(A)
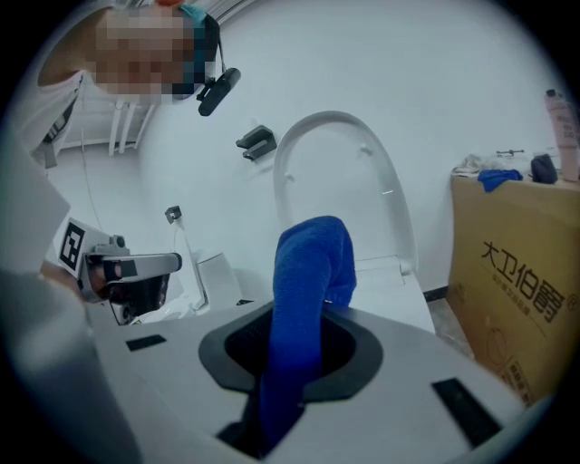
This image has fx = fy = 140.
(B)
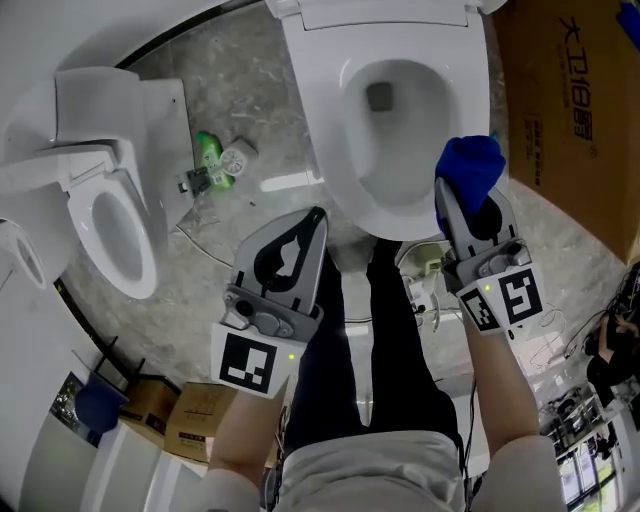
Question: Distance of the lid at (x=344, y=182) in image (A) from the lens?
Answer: 377 millimetres.

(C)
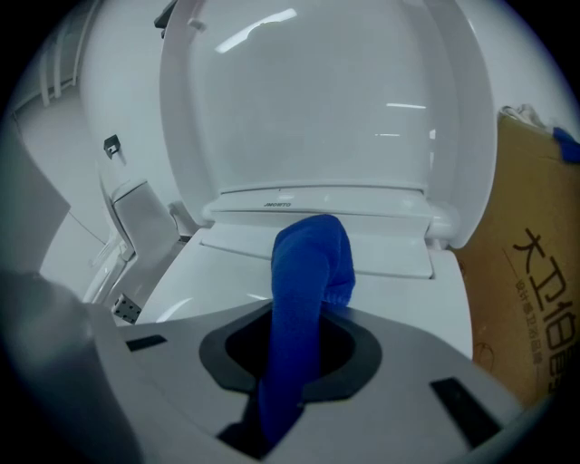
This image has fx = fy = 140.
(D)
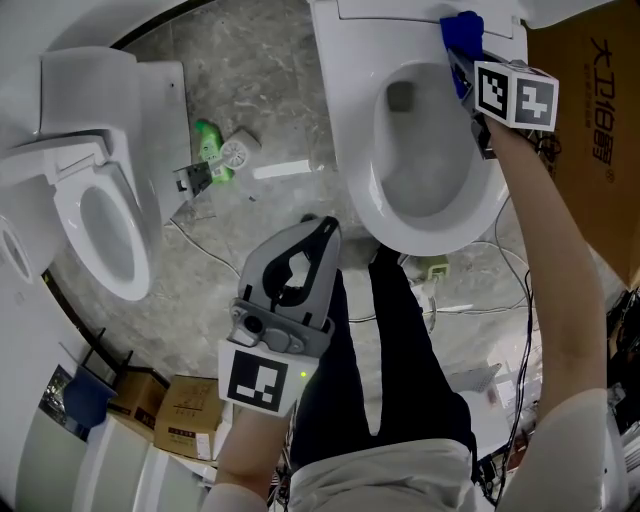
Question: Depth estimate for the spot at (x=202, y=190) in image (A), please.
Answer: 892 millimetres.

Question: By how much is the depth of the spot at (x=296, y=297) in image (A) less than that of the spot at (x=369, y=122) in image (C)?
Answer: 28 millimetres.

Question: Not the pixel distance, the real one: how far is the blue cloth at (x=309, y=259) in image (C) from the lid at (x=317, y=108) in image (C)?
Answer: 153 millimetres.

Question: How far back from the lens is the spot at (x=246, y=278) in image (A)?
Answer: 979 millimetres.

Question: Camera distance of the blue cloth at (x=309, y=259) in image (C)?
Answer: 86 millimetres.

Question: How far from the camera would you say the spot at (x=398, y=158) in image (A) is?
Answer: 425 millimetres.

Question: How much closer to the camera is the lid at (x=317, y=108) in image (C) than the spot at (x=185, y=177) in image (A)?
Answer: 821 millimetres.

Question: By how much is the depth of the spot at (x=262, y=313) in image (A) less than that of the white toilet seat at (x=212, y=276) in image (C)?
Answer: 72 millimetres.

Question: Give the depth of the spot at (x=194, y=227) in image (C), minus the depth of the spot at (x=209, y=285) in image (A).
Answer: 218 millimetres.

